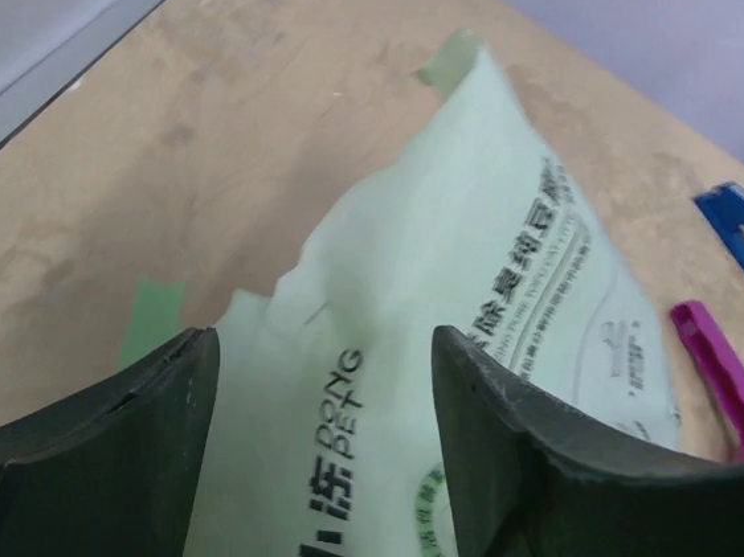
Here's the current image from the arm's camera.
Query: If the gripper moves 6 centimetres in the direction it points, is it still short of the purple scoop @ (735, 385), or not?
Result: yep
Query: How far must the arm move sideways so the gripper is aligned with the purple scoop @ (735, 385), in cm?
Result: Just about 29.8 centimetres to the right.
